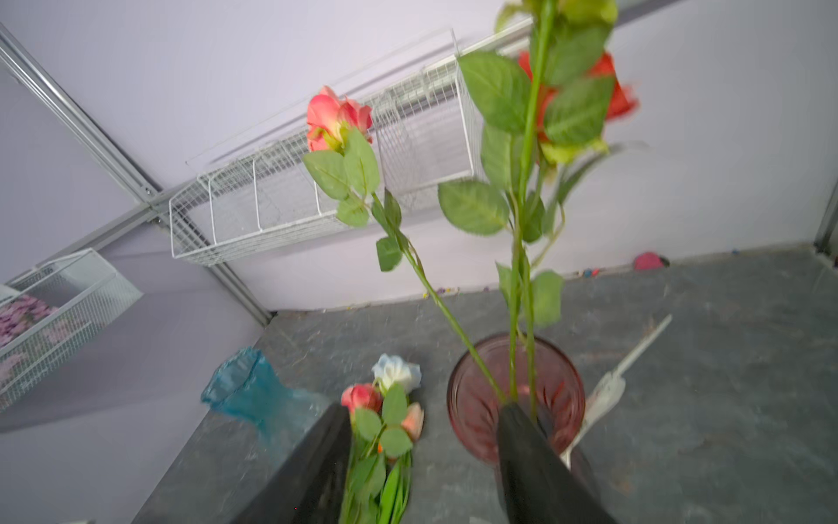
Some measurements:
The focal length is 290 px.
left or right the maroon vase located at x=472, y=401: Right.
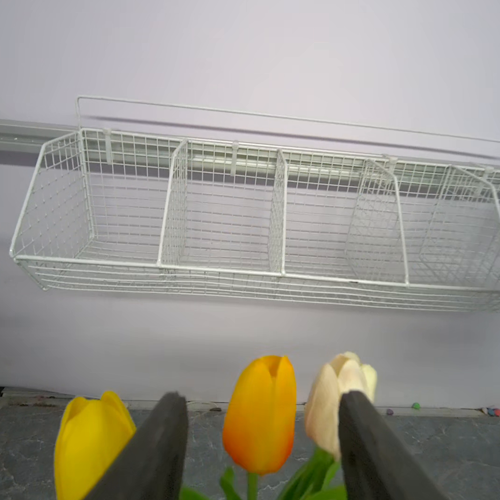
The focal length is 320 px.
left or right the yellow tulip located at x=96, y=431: Left.
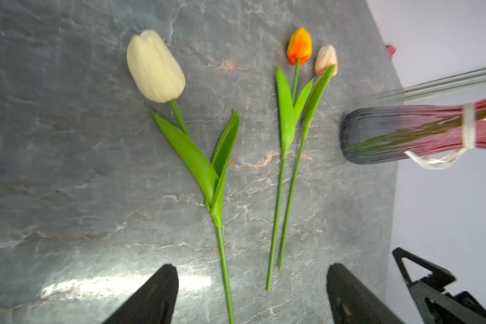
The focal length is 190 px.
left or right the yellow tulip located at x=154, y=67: Left.
